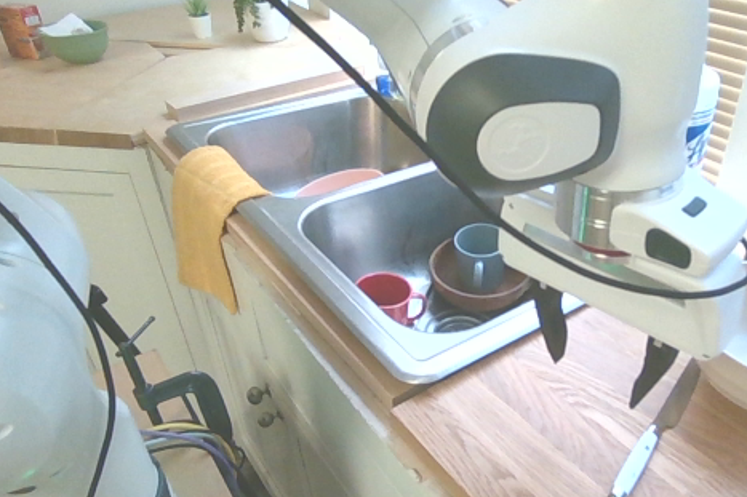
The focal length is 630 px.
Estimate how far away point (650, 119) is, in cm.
36.4
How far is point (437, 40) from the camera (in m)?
0.366
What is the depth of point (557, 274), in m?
0.505
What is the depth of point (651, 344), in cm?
47.8
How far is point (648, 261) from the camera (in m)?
0.418
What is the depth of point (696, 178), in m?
0.426
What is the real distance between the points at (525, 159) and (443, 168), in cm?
4.7
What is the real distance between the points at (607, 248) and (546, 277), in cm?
8.5
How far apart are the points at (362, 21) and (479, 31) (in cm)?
10.1
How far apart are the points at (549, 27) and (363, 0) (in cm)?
13.3
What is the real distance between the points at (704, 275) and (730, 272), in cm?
2.9
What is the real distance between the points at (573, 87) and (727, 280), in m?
0.168
